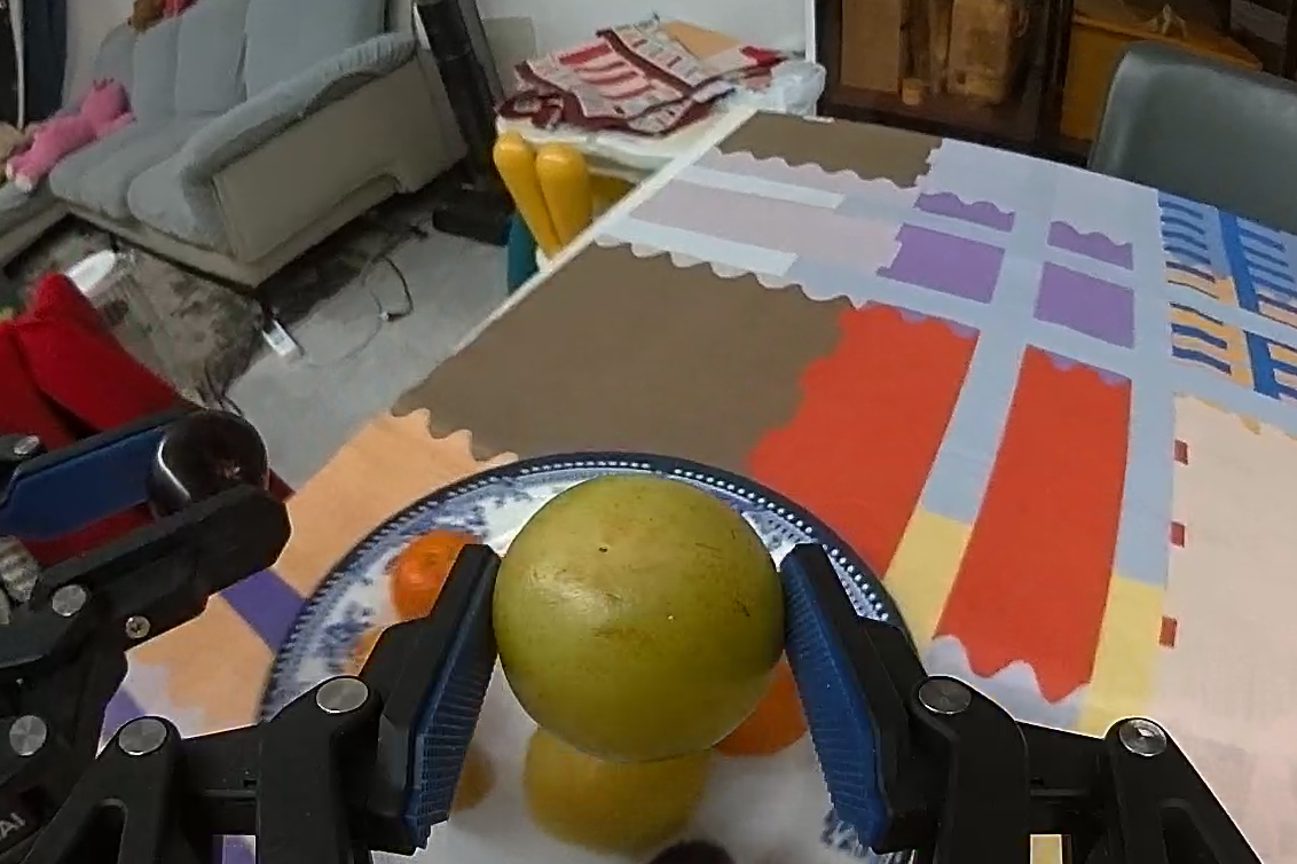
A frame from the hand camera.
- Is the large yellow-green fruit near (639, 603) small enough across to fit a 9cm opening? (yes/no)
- yes
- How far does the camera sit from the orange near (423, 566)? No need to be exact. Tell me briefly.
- The camera sees the orange near (423, 566) at a depth of 22cm.
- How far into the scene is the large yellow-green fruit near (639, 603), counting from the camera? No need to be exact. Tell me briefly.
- From where the picture was taken, the large yellow-green fruit near (639, 603) is about 9cm away.
